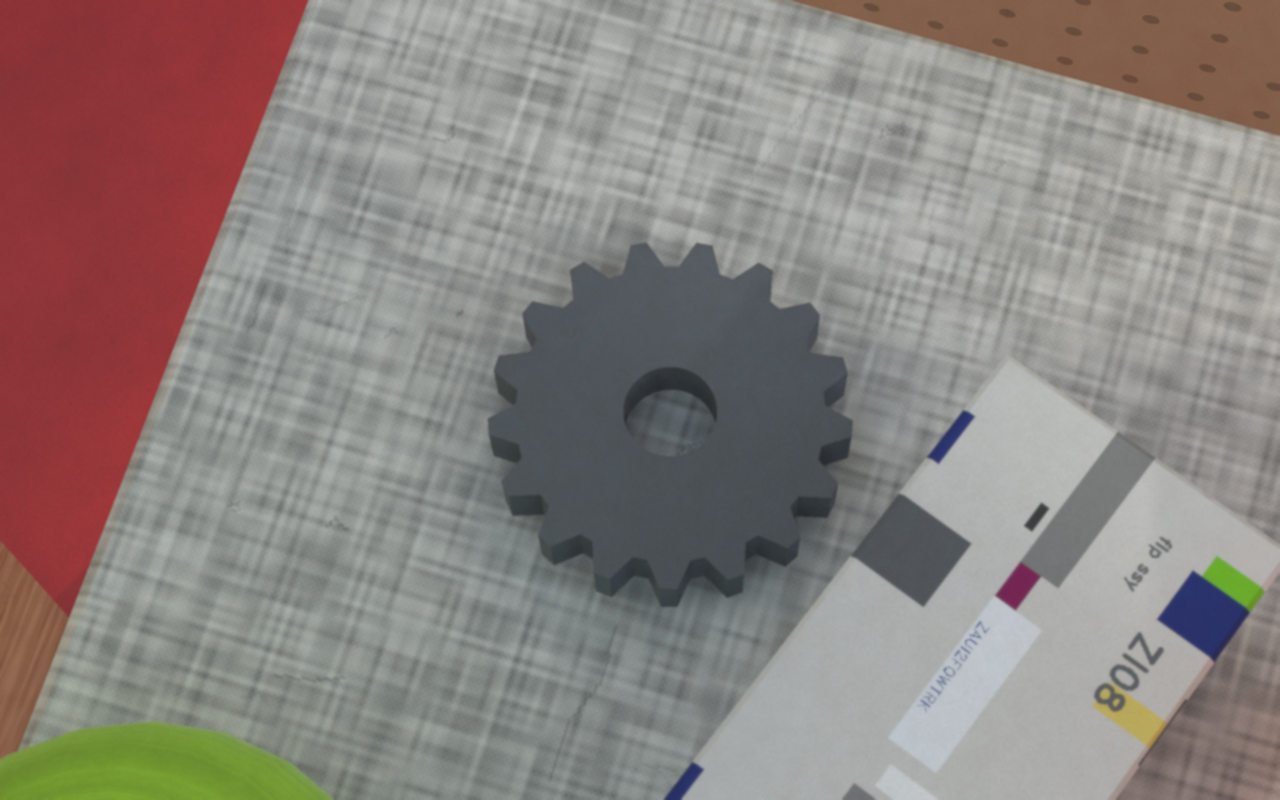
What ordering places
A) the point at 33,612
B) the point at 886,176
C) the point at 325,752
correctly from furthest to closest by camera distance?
the point at 33,612
the point at 886,176
the point at 325,752

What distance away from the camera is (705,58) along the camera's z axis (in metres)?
0.416

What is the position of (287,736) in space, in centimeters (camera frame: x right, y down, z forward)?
(-4.9, 4.6, 38.5)

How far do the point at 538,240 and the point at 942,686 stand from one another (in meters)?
0.099

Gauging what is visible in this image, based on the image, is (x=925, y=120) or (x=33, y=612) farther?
(x=33, y=612)

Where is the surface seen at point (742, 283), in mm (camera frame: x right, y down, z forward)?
(14, -16, 394)

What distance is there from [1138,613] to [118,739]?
0.415 ft

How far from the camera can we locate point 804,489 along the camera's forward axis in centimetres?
38.4

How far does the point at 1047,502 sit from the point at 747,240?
7.4cm

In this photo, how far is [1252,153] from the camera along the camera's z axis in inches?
16.13

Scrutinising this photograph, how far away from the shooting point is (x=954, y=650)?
1.142 ft

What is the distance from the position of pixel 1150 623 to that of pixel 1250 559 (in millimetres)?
15

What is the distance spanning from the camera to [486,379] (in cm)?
40.1

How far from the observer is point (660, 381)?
1.299 ft

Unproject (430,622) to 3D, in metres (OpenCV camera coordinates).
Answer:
(-0.029, 0.031, 0.390)

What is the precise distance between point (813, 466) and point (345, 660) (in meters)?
0.070

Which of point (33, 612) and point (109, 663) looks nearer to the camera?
point (109, 663)

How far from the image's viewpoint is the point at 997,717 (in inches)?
13.60

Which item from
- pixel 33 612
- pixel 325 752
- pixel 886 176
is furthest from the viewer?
pixel 33 612

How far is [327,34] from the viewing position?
41.8cm

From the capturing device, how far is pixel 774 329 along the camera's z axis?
392 mm
